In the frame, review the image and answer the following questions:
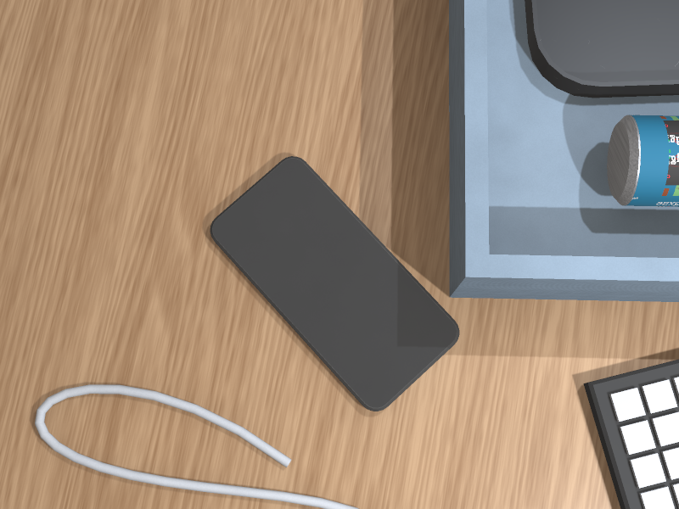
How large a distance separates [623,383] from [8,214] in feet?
1.258

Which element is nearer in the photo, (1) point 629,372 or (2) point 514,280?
(2) point 514,280

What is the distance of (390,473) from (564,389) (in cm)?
11.5

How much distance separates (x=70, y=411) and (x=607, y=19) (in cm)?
41.1

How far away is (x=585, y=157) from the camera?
0.568 meters

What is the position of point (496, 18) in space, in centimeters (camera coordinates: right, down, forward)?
(10.1, -15.1, 58.6)

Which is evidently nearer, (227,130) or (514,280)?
(514,280)

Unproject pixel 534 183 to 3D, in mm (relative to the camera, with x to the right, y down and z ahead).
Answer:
(120, -44, 565)

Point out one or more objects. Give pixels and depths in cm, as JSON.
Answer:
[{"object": "phone", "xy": [334, 282], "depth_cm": 54.9}]

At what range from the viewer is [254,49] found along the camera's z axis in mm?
586

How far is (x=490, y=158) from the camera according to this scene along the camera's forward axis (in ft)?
1.865

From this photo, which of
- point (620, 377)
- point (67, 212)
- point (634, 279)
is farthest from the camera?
point (67, 212)

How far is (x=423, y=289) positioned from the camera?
0.548 metres

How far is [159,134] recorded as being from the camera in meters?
0.575

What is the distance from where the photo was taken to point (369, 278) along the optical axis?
0.549 metres

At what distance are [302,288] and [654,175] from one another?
0.212 metres

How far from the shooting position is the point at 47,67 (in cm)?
58.4

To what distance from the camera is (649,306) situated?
0.554 metres
